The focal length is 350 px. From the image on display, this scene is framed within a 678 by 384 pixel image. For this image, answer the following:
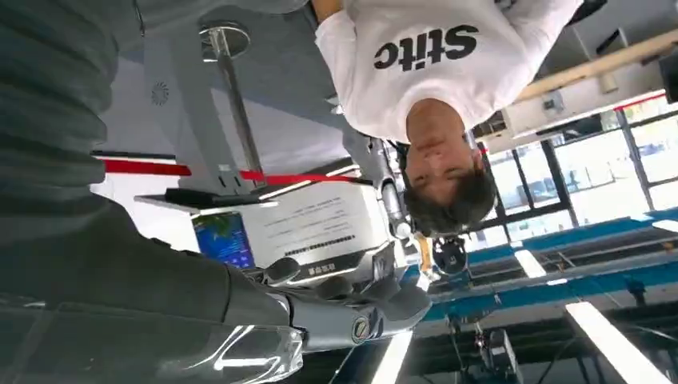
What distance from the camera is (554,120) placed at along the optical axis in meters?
2.42

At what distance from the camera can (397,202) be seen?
1.91 meters

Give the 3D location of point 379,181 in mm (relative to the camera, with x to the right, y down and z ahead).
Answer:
(224, -75, 1946)

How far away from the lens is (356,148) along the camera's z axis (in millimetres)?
3506

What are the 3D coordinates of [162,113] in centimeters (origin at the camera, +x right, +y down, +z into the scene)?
(-70.0, -32.2, 136.3)

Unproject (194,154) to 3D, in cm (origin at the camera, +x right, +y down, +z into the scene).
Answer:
(-55.4, -15.5, 132.1)

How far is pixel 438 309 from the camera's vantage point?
4160 millimetres

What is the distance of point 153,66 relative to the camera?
53.87 inches

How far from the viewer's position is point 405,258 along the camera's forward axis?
614.3 cm

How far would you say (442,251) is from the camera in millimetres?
2058

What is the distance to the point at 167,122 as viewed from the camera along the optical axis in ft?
4.45

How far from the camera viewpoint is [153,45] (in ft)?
4.48
